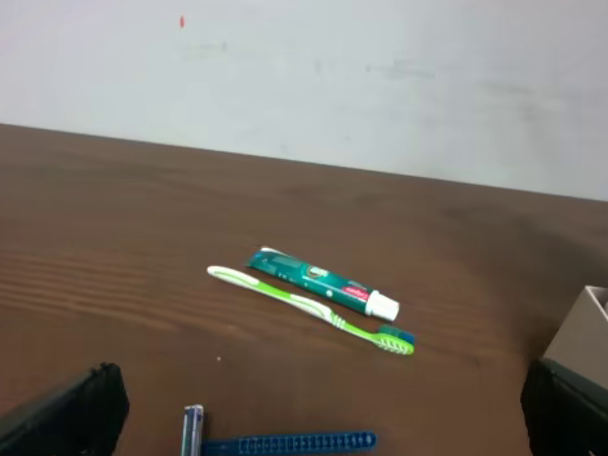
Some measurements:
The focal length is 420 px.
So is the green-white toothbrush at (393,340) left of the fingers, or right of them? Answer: Right
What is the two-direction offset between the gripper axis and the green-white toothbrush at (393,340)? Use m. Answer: 0.061 m right, 0.144 m down
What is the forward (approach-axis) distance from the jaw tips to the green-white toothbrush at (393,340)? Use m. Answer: 0.184 m
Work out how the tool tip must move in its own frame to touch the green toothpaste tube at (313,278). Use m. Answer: 0.001 m left, 0.122 m down, 0.239 m forward
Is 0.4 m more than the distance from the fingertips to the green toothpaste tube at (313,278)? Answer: Yes
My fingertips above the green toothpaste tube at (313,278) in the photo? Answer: No
